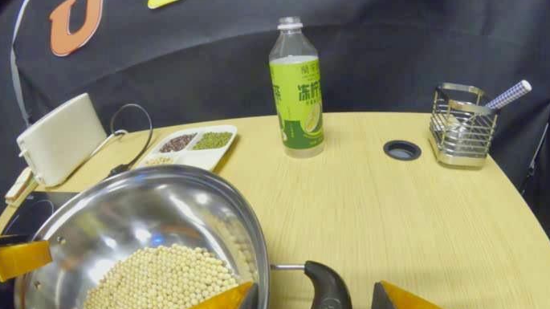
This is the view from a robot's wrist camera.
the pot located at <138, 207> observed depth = 25.0cm
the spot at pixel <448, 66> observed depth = 49.9cm
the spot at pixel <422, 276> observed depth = 16.4cm
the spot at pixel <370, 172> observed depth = 30.8cm
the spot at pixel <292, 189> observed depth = 30.5cm
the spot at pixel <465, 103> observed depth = 24.8cm
